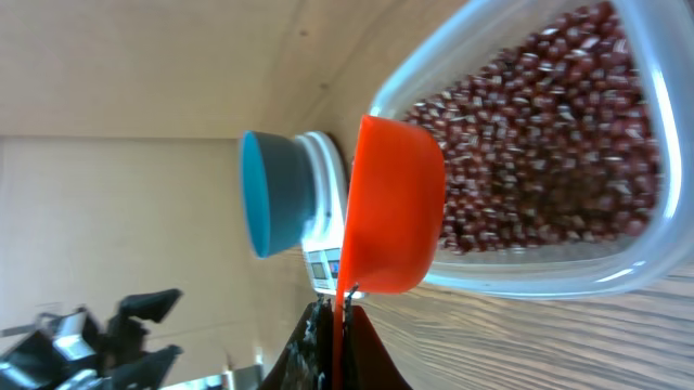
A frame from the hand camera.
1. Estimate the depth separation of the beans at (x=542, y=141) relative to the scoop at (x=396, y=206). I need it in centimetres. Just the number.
5.9
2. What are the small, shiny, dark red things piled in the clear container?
They look like dried red beans.
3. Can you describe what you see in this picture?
My gripper holds an orange scoop beside a clear container of small dark red beans on a wooden surface, with a blue-teal cup-like container on a white device nearby.
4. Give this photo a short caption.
Orange scoop beside a tub of beans
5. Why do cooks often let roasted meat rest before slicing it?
So it keeps more of its juices
